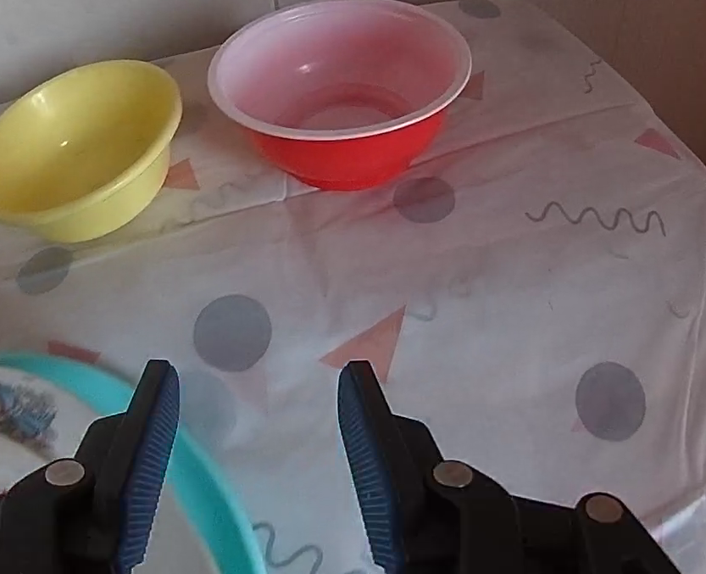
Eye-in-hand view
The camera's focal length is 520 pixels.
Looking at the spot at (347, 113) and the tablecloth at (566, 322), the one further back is the spot at (347, 113).
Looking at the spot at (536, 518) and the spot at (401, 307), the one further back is the spot at (401, 307).
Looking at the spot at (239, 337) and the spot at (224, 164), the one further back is the spot at (224, 164).
